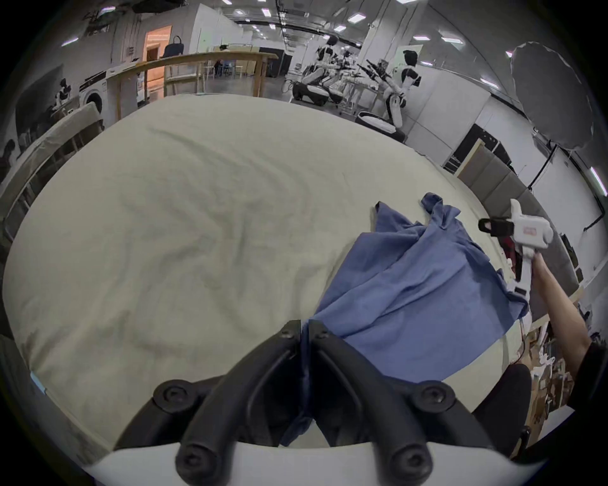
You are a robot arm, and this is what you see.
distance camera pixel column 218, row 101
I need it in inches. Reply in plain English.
From the look of it, pixel column 218, row 101 is 21.0 inches from the camera.

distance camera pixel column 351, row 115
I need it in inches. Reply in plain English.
From the look of it, pixel column 351, row 115 is 110.6 inches from the camera.

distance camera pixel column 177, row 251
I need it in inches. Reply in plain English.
From the look of it, pixel column 177, row 251 is 6.4 inches from the camera.

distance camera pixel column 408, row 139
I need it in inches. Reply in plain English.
From the look of it, pixel column 408, row 139 is 100.5 inches from the camera.

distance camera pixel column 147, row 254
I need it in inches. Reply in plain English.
From the look of it, pixel column 147, row 254 is 5.8 inches from the camera.

